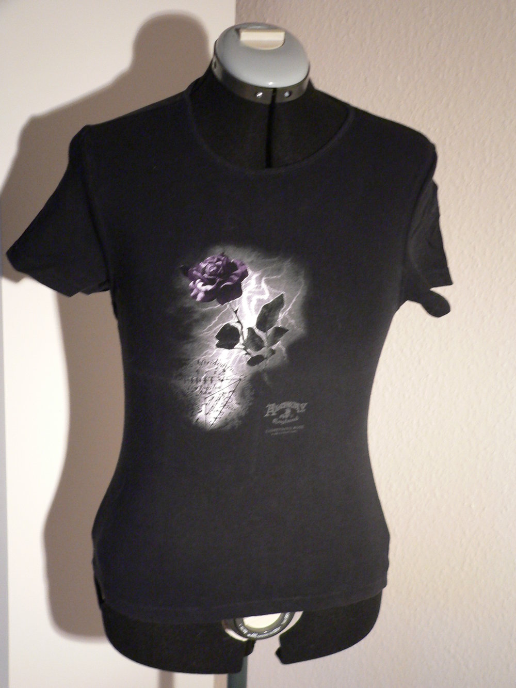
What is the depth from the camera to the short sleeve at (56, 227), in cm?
131.3
